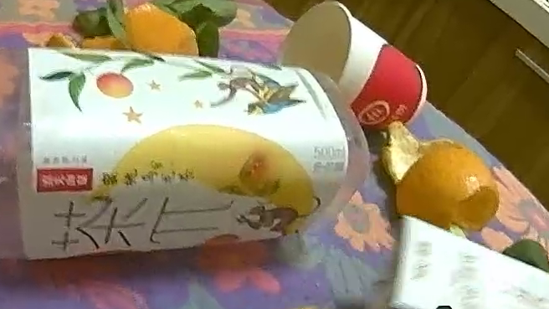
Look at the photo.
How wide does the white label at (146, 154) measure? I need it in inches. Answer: About 2.6 in
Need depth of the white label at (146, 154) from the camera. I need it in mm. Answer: About 146 mm
